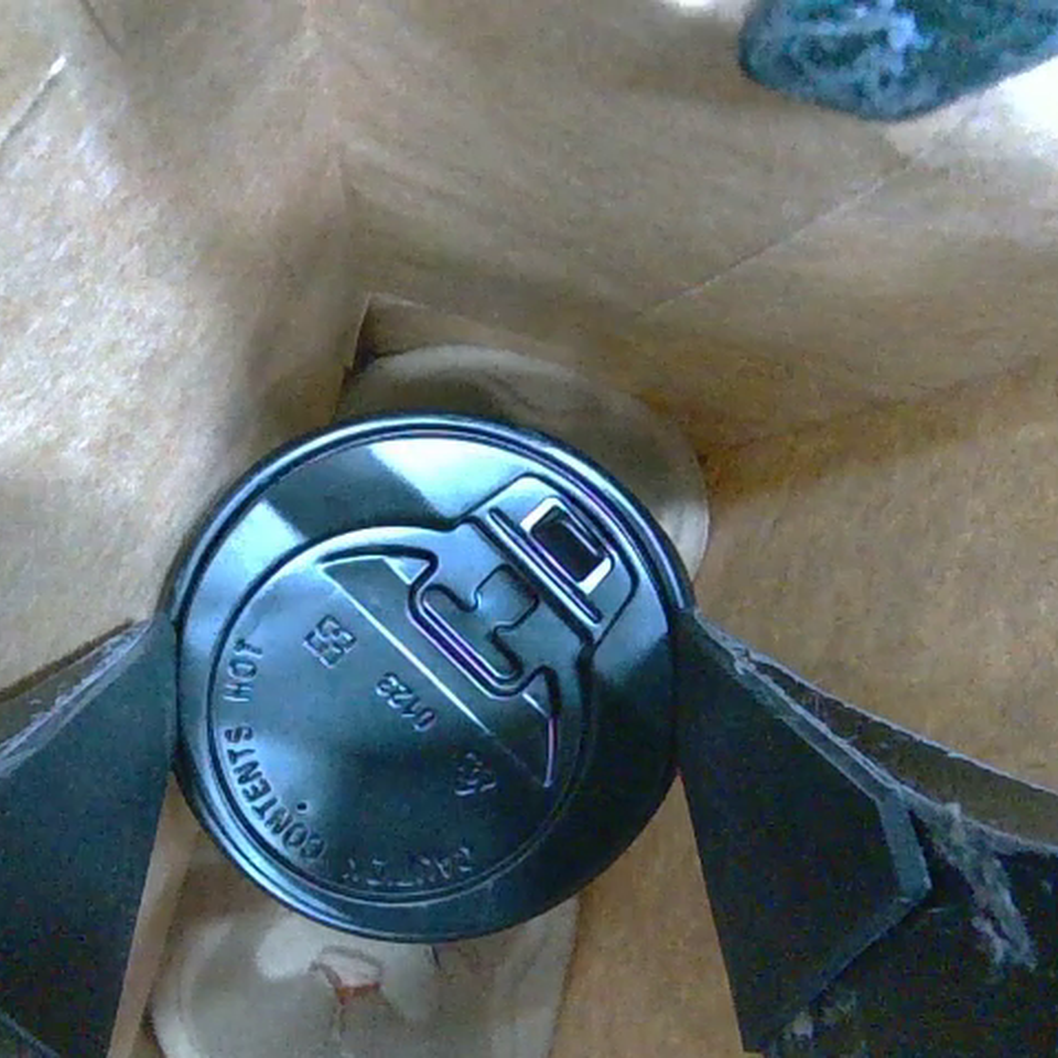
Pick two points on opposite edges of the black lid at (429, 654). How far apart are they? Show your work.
Real span ≈ 8.3 cm
Endpoints: (429, 415), (429, 940)
Span in pixels = 940 - 415 = 525 px
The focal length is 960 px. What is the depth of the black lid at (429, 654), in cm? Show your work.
Depth = focal length * real span / span in pixels = 960 * 8.3 / 525 = 15.2 cm
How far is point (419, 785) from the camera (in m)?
0.149
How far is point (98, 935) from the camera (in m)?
0.108
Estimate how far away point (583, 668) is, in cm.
14.5
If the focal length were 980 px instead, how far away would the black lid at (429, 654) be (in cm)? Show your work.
Depth = focal length * real span / span in pixels = 980 * 8.3 / 525 = 15.5 cm
